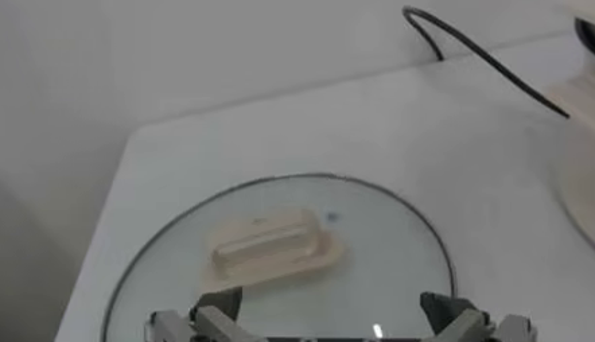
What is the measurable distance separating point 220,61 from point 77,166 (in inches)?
10.54

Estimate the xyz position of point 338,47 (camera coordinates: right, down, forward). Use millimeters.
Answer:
(57, -170, 620)

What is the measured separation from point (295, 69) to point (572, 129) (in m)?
0.37

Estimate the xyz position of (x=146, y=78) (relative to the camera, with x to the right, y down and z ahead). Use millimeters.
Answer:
(-203, -123, 607)

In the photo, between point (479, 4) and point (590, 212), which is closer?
point (590, 212)

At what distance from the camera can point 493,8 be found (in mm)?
621

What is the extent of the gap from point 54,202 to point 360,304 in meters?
0.56

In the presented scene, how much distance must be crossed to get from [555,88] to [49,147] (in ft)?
2.07

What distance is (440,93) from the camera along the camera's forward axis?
0.57m

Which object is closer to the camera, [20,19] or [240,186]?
[240,186]

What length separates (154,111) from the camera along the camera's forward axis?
63.3cm

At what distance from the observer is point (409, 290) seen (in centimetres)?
32.8

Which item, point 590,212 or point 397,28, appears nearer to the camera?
point 590,212

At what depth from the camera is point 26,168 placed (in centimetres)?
65.3

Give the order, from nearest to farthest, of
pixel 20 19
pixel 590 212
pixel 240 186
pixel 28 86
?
pixel 590 212 < pixel 240 186 < pixel 20 19 < pixel 28 86

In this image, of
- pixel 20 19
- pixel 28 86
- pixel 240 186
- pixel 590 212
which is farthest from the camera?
pixel 28 86

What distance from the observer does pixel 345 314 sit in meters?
0.32

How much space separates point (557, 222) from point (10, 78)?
0.65m

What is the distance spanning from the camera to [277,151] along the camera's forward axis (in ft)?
1.71

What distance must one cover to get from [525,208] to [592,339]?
130 millimetres

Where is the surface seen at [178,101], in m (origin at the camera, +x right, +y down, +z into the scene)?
(-0.167, -0.096, 0.631)

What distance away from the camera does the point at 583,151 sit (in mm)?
328

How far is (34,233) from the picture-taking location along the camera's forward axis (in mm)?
716
